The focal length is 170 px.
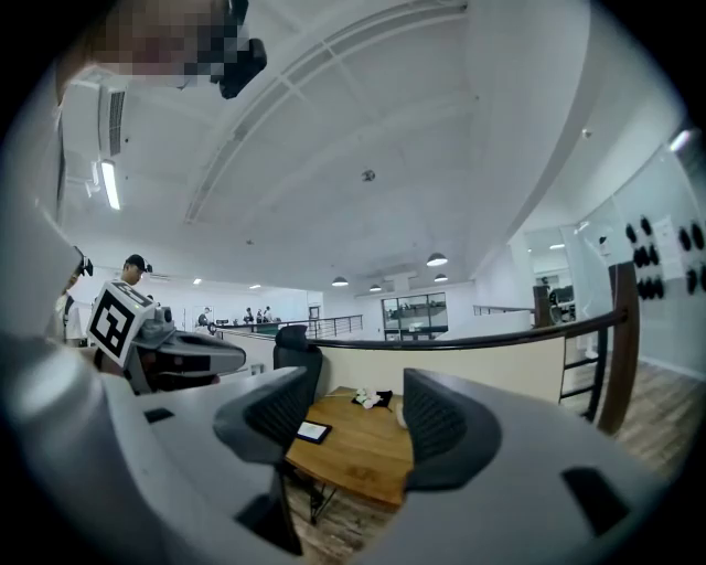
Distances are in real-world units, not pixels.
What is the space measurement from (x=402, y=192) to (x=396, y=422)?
3773 millimetres

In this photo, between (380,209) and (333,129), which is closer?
(333,129)

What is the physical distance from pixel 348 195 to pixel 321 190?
0.575 m

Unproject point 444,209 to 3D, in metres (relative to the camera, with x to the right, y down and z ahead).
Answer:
(2.271, -1.883, 3.705)

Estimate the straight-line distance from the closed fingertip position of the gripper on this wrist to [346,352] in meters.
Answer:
1.011

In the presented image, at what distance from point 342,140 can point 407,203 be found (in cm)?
214.8

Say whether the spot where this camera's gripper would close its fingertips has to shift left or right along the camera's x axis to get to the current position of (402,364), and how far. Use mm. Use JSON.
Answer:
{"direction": "right", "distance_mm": 273}

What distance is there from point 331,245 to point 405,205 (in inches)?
105.75

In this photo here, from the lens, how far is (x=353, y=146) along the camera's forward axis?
211.5cm

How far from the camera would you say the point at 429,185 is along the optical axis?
299.8 centimetres

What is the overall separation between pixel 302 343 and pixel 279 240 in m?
4.442

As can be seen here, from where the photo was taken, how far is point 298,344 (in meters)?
1.065

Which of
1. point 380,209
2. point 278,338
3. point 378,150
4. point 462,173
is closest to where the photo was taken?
point 278,338

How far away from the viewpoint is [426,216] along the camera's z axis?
4.071m

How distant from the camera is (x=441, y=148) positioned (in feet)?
6.897

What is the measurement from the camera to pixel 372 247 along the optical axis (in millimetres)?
5720

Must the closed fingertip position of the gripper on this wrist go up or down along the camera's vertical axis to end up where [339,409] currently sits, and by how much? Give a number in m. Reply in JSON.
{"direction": "down", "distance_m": 0.583}

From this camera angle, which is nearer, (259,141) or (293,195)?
(259,141)

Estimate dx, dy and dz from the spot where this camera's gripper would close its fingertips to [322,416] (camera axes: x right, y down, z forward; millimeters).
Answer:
(-142, 579, 556)

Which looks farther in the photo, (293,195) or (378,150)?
(293,195)

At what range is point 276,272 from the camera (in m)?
4.824

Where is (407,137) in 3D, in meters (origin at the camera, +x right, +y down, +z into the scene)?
(0.801, -2.187, 1.953)

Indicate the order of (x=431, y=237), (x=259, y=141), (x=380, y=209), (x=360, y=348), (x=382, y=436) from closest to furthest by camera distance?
(x=382, y=436), (x=360, y=348), (x=259, y=141), (x=380, y=209), (x=431, y=237)

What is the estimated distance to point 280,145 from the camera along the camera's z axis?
1.920m

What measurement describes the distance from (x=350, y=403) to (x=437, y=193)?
403.8 centimetres

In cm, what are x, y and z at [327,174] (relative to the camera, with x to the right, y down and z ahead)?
(-48.2, -195.1, 266.0)

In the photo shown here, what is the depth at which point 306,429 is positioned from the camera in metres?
0.546
